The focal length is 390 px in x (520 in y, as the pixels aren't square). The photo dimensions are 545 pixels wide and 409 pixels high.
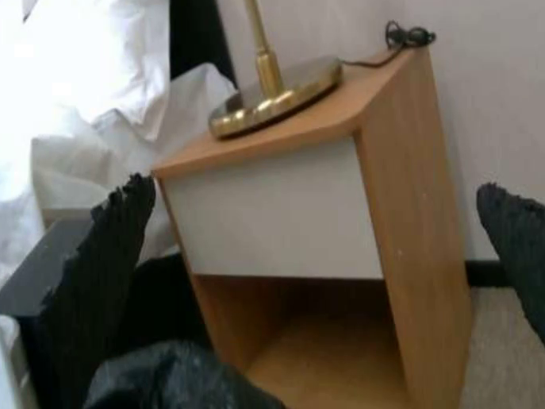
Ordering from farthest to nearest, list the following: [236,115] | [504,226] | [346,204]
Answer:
[236,115] > [346,204] > [504,226]

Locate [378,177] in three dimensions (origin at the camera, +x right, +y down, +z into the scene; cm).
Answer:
(13.1, -2.5, 47.3)

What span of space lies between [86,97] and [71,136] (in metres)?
0.27

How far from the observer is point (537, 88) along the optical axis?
658 mm

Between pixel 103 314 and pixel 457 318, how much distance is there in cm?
71.5

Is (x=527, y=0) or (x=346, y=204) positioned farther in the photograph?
(x=527, y=0)

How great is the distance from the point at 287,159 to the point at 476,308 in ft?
1.79

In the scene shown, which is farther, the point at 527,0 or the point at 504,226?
the point at 527,0

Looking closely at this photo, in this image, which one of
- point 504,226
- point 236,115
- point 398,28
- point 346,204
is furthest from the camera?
point 398,28

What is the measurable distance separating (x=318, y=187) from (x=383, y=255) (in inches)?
4.05

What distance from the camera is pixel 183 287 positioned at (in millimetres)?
829

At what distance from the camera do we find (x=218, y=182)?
1.928 ft

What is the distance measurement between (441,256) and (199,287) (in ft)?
1.42

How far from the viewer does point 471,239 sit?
81.8 cm

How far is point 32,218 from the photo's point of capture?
46.1cm

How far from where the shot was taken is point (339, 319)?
82.9 cm

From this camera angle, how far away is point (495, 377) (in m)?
0.67

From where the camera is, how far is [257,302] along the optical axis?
84.8 centimetres

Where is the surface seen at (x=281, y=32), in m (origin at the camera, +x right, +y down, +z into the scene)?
(0.021, -0.305, 0.907)

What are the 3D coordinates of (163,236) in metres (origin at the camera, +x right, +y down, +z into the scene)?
(-0.205, 0.045, 0.740)

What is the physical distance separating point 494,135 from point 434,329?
328 mm

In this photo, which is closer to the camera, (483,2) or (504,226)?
(504,226)

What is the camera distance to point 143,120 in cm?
76.9
